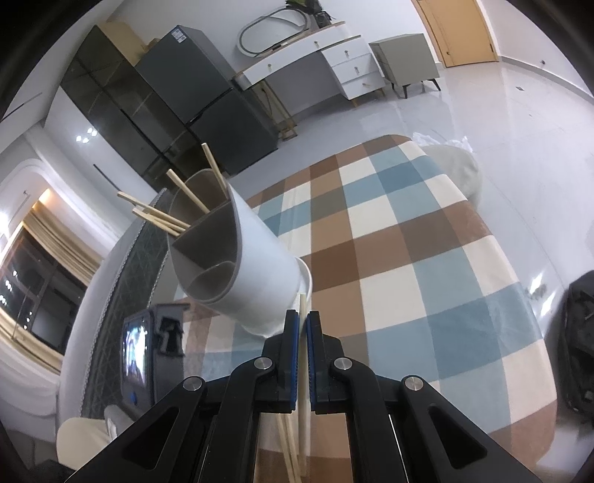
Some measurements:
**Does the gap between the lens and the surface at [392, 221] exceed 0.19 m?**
yes

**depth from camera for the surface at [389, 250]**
around 0.258 m

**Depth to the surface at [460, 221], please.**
around 0.224 m

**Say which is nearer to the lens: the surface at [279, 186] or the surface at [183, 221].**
the surface at [183, 221]

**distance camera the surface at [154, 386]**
around 0.097 m

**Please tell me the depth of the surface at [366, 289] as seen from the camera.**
around 0.245 m

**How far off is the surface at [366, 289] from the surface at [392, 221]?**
around 0.099 m

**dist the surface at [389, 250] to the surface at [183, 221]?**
around 0.247 m

